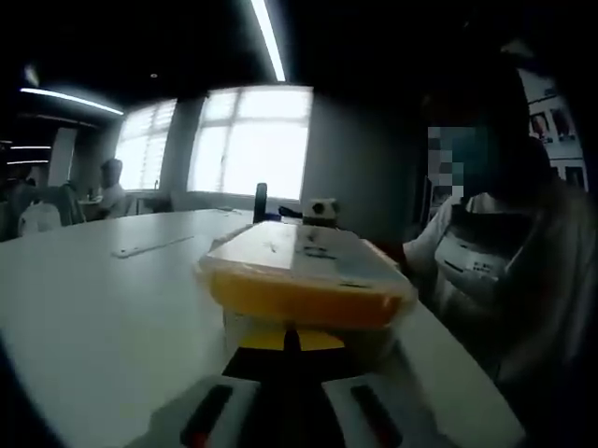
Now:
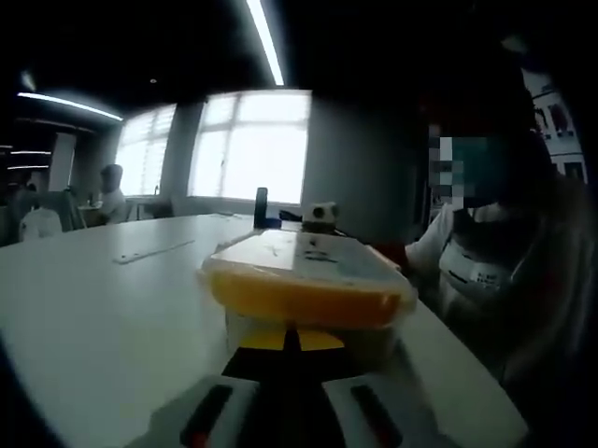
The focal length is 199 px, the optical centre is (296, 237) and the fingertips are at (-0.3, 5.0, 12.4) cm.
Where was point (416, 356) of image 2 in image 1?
[414, 356]
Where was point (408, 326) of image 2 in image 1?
[407, 326]
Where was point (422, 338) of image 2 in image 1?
[420, 338]
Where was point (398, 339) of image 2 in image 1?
[396, 339]
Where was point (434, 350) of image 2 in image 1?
[432, 347]
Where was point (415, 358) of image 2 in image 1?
[413, 358]
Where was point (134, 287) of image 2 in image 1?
[133, 282]
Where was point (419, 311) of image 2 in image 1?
[417, 311]
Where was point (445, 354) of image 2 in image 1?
[442, 354]
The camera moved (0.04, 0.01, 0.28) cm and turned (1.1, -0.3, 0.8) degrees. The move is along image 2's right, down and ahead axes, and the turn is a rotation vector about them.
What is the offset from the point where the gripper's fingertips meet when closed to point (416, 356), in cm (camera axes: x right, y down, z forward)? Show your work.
Match in image 1: (414, 356)
Lens distortion: too large to triangulate
Depth by eye ≈ 15.2 cm
Right of the camera ≈ 12.5 cm
Down from the camera ≈ 12.4 cm
From the fingertips = (right, down, depth) - fingertips = (12.5, 12.4, 15.2) - (-0.3, 5.0, 12.4) = (12.8, 7.4, 2.8) cm
If I closed now, would that point be between the fingertips? no
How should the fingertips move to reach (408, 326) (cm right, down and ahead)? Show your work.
Match in image 1: (407, 326)
Lens distortion: too large to triangulate
Depth by eye ≈ 21.3 cm
Right of the camera ≈ 14.8 cm
Down from the camera ≈ 11.7 cm
From the fingertips = (right, down, depth) - fingertips = (14.8, 11.7, 21.3) - (-0.3, 5.0, 12.4) = (15.1, 6.7, 8.9) cm
If I closed now, would that point be between the fingertips? no
